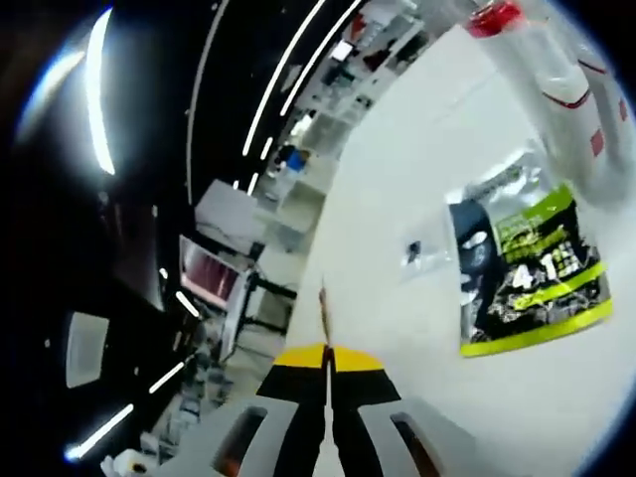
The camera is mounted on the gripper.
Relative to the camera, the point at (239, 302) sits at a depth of 536 mm.
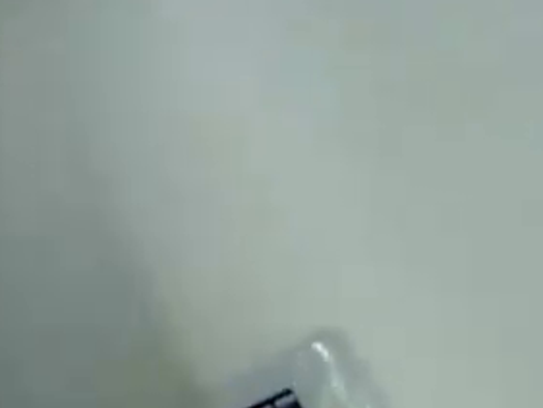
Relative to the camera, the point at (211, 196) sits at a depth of 145 mm.
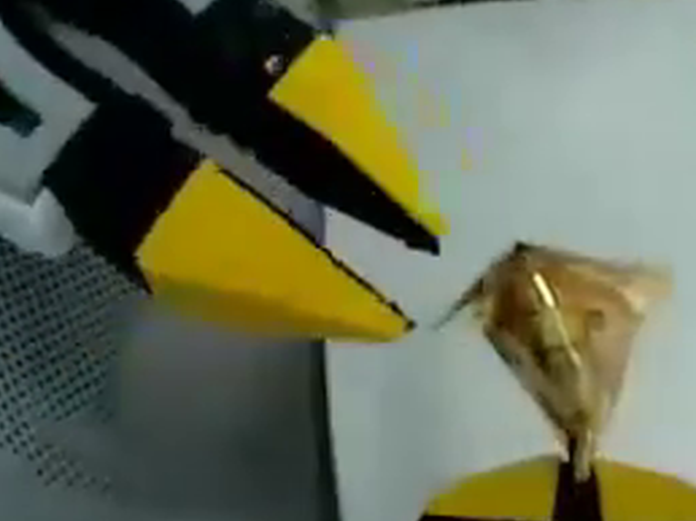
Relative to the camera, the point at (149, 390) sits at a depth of 246 mm.
